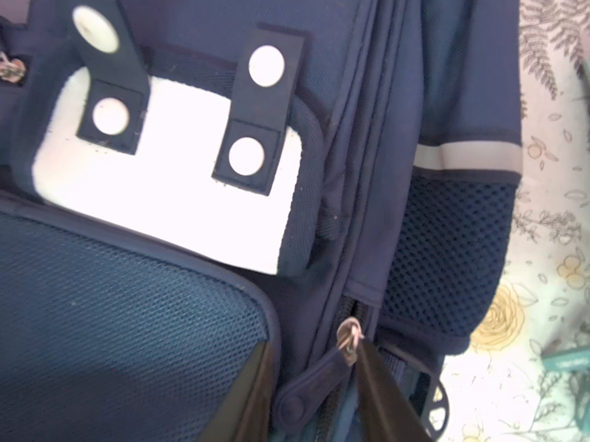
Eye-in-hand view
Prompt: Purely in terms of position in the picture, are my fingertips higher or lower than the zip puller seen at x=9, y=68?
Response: lower

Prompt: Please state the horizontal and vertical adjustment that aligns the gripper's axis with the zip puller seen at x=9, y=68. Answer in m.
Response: left 0.137 m, then up 0.083 m

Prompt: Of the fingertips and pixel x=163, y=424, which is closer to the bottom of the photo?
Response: pixel x=163, y=424

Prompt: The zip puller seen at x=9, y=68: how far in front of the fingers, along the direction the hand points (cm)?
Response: 7.5 cm

